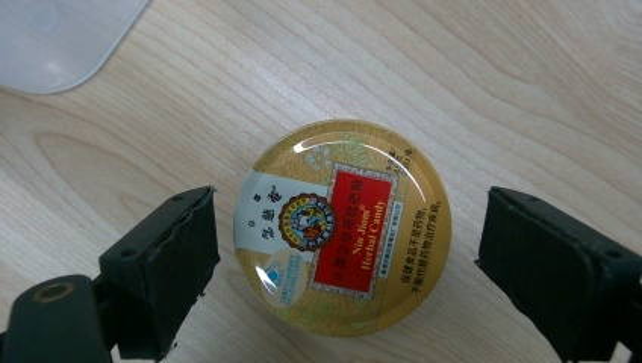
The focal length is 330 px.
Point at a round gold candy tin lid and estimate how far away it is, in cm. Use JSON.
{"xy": [341, 215], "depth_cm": 10.3}
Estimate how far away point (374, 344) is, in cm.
12.9
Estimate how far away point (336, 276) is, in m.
0.103
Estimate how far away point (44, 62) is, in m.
0.122
